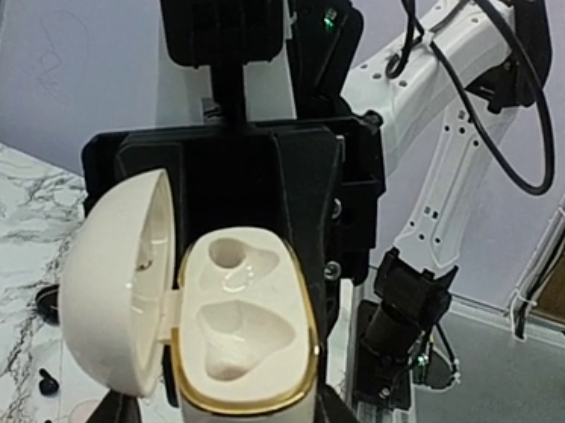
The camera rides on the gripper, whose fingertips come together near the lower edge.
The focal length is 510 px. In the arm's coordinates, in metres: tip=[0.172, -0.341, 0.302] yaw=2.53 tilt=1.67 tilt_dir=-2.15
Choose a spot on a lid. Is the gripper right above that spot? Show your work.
Lid: at (118, 273)
Going straight down, the gripper lands at: (222, 409)
Error right in the image ≈ -0.025 m
Error up in the image ≈ -0.010 m, after correcting for the viewing angle (in raw pixels, the point is above the landing spot)
Image right, in the arm's axes = (cos(yaw), sin(yaw)) = (cos(2.53), sin(2.53)) = (-0.819, 0.574)
Image up, in the arm's axes = (-sin(yaw), cos(yaw)) = (-0.574, -0.819)
Move = error right · image right + error up · image up = -0.025 · (-0.819, 0.574) + (-0.010) · (-0.574, -0.819) = (0.026, -0.006) m
Target = tip + move = (0.172, -0.341) + (0.026, -0.006) = (0.198, -0.347) m
Distance to move = √(0.026² + (-0.006)²) = 0.027 m
Lined up (within 0.02 m)? 0.027 ≥ 0.02, so no
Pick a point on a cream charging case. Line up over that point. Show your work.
Cream charging case: at (235, 323)
Going straight down, the gripper lands at: (222, 409)
Error right in the image ≈ -0.006 m, after correcting for the viewing angle (in raw pixels, the point is right of the landing spot)
Error up in the image ≈ -0.008 m, after correcting for the viewing angle (in raw pixels, the point is above the landing spot)
Image right, in the arm's axes = (cos(yaw), sin(yaw)) = (cos(2.53), sin(2.53)) = (-0.819, 0.574)
Image up, in the arm's axes = (-sin(yaw), cos(yaw)) = (-0.574, -0.819)
Move = error right · image right + error up · image up = -0.006 · (-0.819, 0.574) + (-0.008) · (-0.574, -0.819) = (0.010, 0.003) m
Target = tip + move = (0.172, -0.341) + (0.010, 0.003) = (0.182, -0.338) m
Distance to move = √(0.010² + 0.003²) = 0.010 m
Lined up before moving (within 0.02 m)? 0.010 < 0.02, so yes
